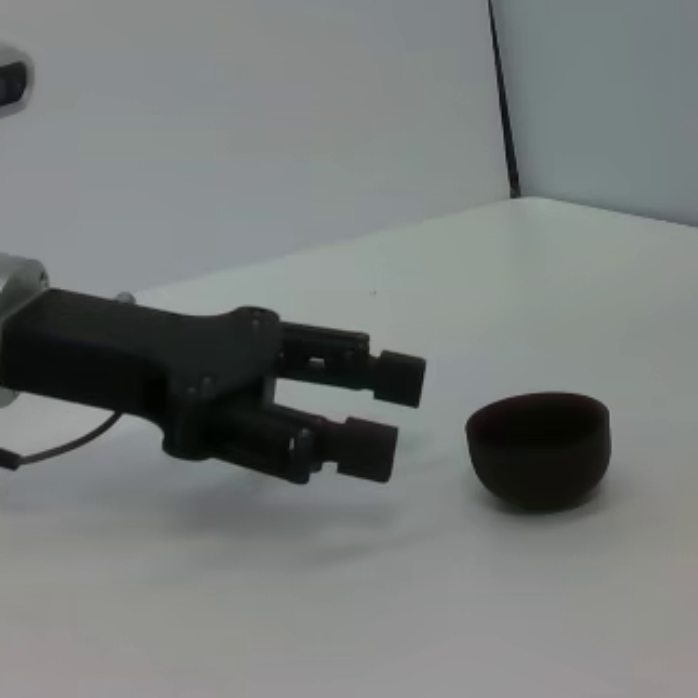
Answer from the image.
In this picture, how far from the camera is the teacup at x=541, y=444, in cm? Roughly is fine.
48 centimetres
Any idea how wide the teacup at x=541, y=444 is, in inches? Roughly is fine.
2 inches
